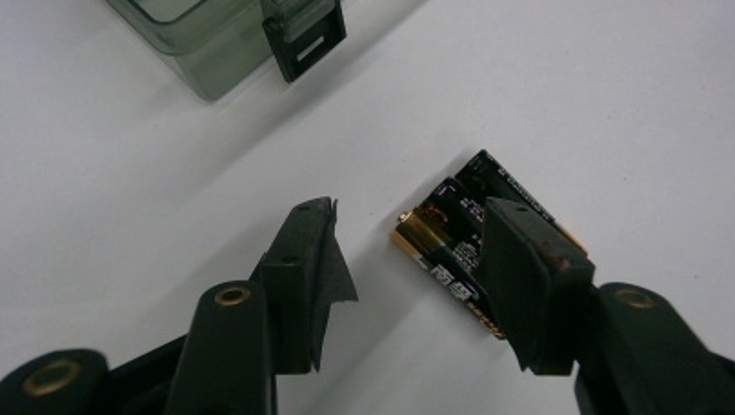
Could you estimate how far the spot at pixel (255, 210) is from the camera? 12.8 cm
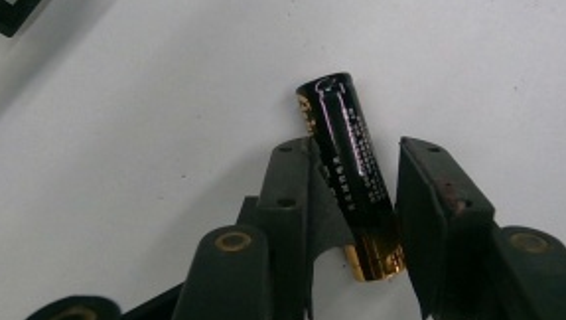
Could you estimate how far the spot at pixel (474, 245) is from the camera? 6.9 cm
